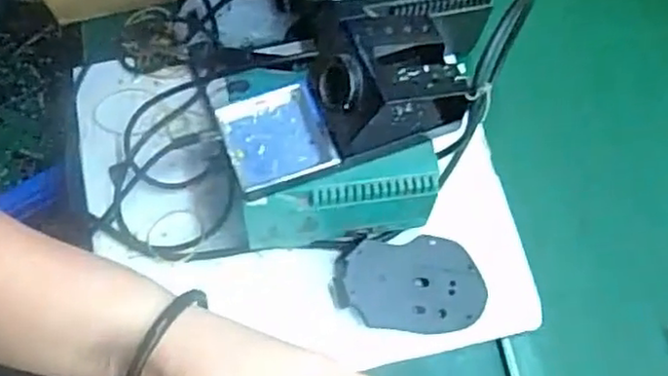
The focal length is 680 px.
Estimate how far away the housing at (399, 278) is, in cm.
52.6
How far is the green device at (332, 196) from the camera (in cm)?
51.1
